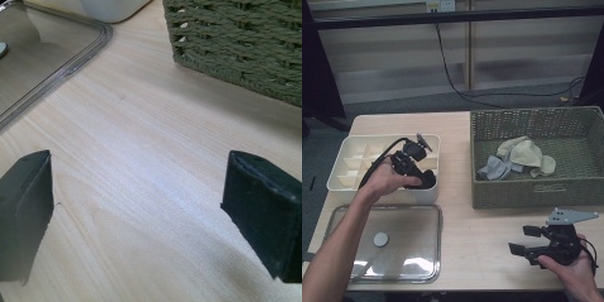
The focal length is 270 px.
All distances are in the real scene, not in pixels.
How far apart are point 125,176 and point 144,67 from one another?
110 millimetres

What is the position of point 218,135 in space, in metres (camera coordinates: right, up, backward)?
(0.041, 0.010, -0.178)

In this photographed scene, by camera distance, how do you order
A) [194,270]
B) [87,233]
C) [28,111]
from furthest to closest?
[28,111] → [87,233] → [194,270]

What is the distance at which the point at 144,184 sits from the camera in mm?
169

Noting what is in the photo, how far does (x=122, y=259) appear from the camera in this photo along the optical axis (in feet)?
0.473

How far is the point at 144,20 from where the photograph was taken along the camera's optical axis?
28.6 cm

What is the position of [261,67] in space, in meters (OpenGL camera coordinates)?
(0.065, 0.050, -0.174)

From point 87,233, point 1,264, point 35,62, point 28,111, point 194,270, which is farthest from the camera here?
point 35,62

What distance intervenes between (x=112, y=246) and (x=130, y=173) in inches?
1.86

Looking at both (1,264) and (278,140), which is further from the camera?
(278,140)

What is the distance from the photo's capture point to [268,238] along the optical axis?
0.080m

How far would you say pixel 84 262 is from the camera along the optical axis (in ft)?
0.486

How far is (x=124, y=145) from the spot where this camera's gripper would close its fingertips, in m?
0.080

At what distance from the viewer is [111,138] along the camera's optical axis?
198mm

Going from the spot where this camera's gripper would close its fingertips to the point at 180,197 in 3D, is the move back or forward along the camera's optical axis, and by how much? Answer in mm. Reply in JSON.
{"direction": "forward", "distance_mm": 46}

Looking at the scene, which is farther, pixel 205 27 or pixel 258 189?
pixel 205 27

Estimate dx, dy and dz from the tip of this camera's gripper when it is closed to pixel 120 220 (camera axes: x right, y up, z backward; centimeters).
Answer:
(-1.2, -3.4, -4.5)

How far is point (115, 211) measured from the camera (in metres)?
0.162

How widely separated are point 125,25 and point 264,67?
6.85 inches

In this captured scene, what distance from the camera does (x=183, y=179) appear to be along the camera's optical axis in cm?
16.5

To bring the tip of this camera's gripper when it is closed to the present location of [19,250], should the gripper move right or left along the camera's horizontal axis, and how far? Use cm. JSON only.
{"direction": "left", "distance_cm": 2.7}

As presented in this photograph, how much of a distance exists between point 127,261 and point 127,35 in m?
0.221

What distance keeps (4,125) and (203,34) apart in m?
0.186

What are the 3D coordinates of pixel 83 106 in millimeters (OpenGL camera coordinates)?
(-58, 38, -228)

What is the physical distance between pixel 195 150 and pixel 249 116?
0.041m

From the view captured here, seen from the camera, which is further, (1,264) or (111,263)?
(111,263)

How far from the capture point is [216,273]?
131 millimetres
